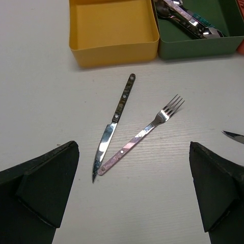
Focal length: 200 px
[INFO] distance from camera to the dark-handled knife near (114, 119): 16 inches
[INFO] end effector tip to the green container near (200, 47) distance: 14 inches
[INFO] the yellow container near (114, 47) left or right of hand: Left
